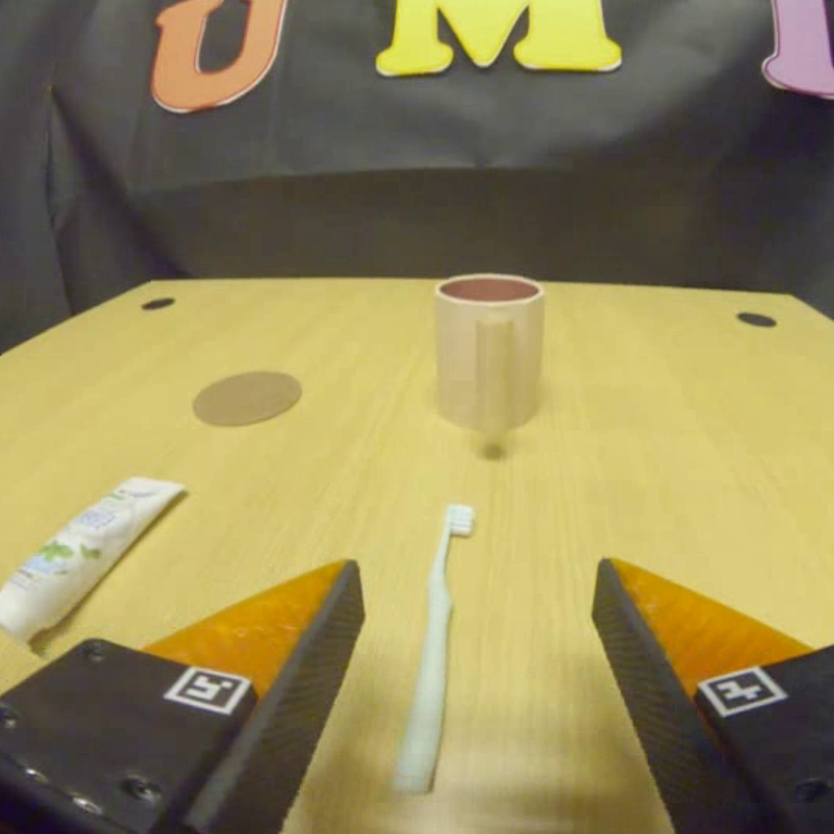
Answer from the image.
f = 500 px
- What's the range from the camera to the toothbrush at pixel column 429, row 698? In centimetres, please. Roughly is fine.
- I'd say 14 centimetres.
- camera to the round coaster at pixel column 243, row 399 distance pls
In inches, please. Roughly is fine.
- Approximately 15 inches.
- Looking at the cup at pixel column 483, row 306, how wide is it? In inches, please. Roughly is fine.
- Approximately 3 inches.
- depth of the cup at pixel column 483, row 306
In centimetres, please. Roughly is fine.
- Approximately 30 centimetres.
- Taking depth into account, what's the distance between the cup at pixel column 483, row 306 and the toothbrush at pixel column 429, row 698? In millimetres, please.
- Approximately 237 millimetres.
